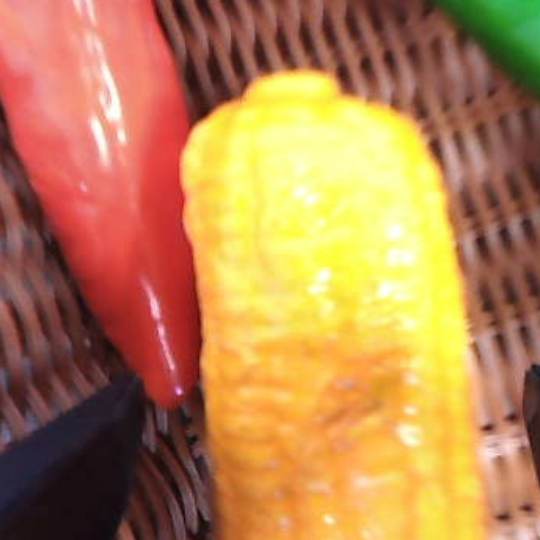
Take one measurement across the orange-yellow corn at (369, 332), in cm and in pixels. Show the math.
Real size ≈ 4.5 cm
Edge pixels: (201, 350), (467, 323)
Size in the image = sqrt((467 - 201)^2 + (350 - 323)^2) = 267 px
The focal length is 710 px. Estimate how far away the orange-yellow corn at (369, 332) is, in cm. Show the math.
Distance = focal length * real size / size in the image = 710 * 4.5 / 267 = 12.0 cm
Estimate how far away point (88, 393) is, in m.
0.14
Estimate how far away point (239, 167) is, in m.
0.12
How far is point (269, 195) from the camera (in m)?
0.11
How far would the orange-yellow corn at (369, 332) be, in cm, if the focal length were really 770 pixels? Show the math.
Distance = focal length * real size / size in the image = 770 * 4.5 / 267 = 13.0 cm
